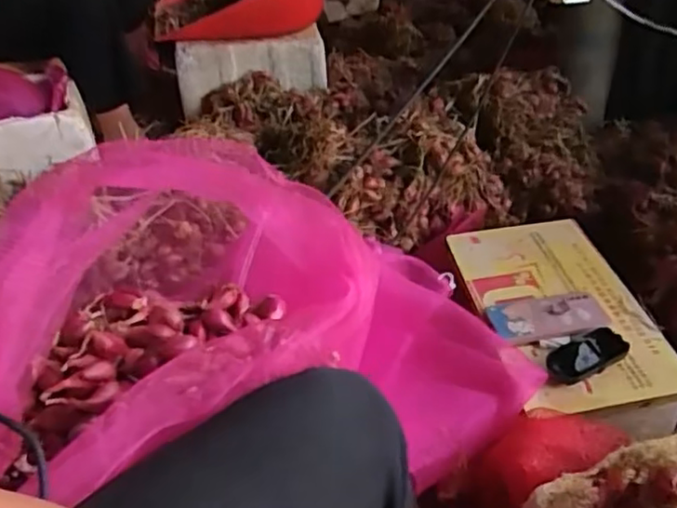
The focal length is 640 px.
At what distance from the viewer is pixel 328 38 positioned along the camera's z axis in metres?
2.259

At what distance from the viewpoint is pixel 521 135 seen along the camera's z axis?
1419 millimetres

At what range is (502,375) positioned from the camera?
0.816m

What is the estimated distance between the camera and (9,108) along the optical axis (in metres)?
1.446

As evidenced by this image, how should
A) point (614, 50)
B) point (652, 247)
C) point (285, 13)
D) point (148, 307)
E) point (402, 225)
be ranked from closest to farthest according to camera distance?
point (148, 307) → point (652, 247) → point (402, 225) → point (614, 50) → point (285, 13)

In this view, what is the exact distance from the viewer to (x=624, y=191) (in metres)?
1.316

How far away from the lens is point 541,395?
81.3 centimetres

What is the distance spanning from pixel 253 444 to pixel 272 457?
0.053 feet

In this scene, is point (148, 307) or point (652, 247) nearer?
point (148, 307)

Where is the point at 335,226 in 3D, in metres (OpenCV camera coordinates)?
(-0.002, -0.020, 0.471)

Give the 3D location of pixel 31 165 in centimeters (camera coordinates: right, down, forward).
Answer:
(-63.2, -18.3, 135.7)

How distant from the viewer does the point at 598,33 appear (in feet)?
4.614

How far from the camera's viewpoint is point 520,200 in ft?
4.140

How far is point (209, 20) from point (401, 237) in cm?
86.3

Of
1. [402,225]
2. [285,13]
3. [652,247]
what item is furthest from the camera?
[285,13]

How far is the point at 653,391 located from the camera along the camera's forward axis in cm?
80.7

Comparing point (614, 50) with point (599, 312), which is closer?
point (599, 312)

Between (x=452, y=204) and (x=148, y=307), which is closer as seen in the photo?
(x=148, y=307)

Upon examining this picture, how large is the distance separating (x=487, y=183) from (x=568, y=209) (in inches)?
6.49

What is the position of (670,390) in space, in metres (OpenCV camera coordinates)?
(0.435, 0.179, 0.812)

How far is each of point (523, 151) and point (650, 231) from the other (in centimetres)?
38.4

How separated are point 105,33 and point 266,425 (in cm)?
143.3

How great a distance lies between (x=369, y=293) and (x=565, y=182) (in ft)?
2.906
